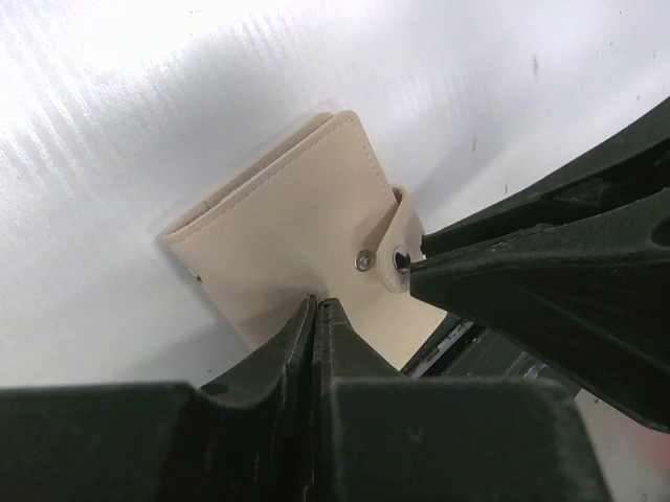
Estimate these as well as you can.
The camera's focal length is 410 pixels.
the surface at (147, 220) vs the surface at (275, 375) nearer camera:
the surface at (275, 375)
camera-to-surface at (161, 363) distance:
0.14 metres
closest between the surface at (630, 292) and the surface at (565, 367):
the surface at (630, 292)
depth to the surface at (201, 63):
0.13 metres
